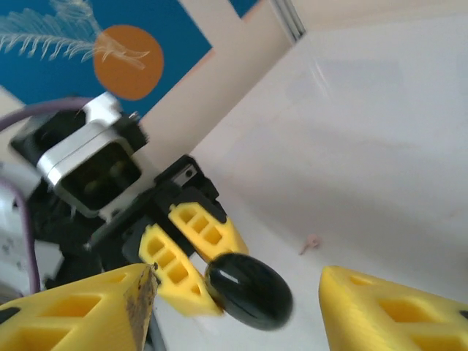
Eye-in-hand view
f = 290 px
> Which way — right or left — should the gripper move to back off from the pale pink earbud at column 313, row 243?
Left.
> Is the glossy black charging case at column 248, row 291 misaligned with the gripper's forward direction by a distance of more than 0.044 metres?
Nope.
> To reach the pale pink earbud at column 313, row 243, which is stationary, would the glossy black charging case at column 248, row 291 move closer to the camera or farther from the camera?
Farther.
